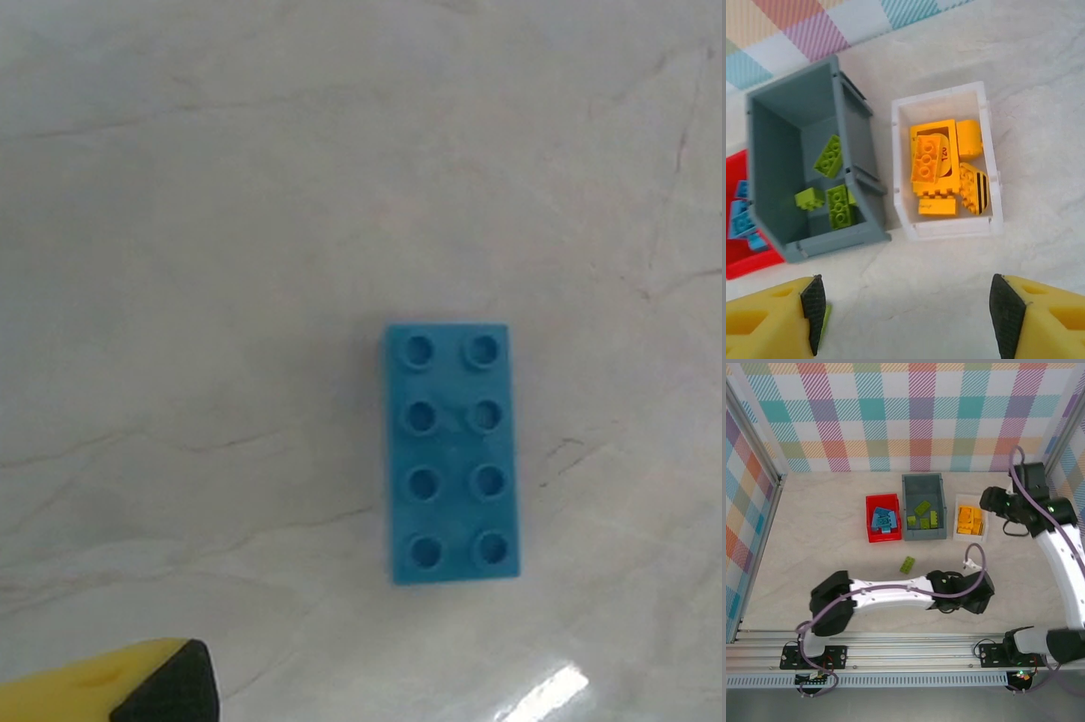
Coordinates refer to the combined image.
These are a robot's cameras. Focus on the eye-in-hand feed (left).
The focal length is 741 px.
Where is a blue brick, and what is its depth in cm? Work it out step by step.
Position in the image: (451, 454)
Edge pixels: (446, 324), (455, 582)
Size in pixels = √((455 - 446)² + (582 - 324)²) = 258 px
Real size ≈ 6.3 cm
Distance from the camera = focal length × real size / size in pixels = 741 × 6.3 / 258 = 18.1 cm
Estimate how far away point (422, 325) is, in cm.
18.2
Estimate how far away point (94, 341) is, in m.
0.186
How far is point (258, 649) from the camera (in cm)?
18.4
